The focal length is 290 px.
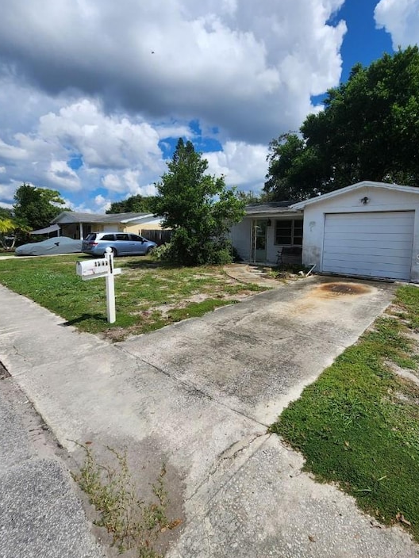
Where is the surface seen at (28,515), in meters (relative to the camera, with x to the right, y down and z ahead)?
(-1.08, 1.42, 1.91)

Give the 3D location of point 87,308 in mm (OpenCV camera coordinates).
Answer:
(-2515, 588, 6188)

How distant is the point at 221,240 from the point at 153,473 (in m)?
11.5

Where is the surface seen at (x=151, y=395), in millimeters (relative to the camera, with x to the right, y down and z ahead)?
(-591, 1191, 3099)

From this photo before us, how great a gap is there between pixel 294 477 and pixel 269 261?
1243 cm

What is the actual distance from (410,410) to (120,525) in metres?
2.59

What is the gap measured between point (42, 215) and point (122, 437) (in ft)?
106

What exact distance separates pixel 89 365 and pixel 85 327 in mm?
1467

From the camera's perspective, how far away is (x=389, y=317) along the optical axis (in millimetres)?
5411

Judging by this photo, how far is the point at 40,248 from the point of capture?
61.9 ft

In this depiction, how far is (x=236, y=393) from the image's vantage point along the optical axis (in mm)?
3095

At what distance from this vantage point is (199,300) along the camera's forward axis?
22.3 feet

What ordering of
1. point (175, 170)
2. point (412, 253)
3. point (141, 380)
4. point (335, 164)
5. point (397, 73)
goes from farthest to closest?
point (335, 164) → point (397, 73) → point (175, 170) → point (412, 253) → point (141, 380)

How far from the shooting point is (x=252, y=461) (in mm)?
2216

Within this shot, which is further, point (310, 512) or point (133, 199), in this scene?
point (133, 199)

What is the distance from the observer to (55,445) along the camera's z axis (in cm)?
248

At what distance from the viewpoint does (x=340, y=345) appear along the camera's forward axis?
416 cm

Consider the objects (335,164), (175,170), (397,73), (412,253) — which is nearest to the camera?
(412,253)

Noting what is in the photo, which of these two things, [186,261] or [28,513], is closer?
[28,513]

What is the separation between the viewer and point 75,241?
2039cm

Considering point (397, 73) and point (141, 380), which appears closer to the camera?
point (141, 380)

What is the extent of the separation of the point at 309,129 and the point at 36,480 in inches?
822

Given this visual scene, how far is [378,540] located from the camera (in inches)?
65.4
